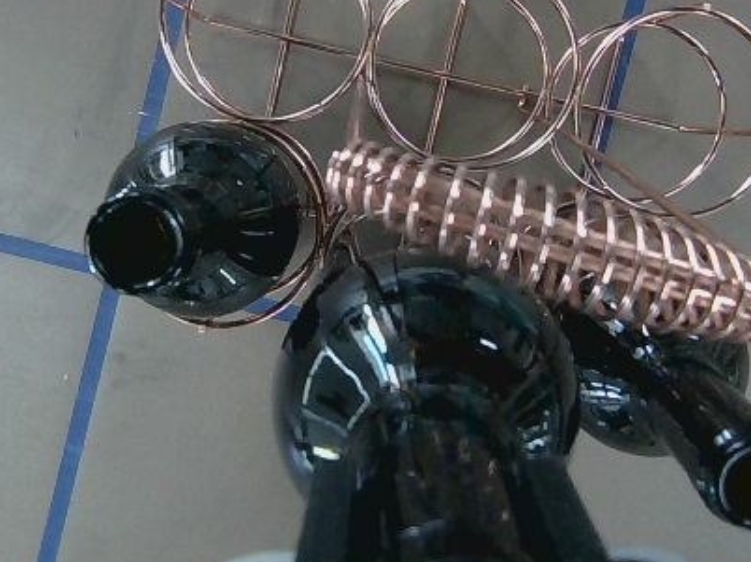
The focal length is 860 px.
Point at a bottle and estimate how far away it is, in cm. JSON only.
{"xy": [195, 230], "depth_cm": 22.0}
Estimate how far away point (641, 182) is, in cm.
47.0
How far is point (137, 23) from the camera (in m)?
0.460
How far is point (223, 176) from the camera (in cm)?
28.7
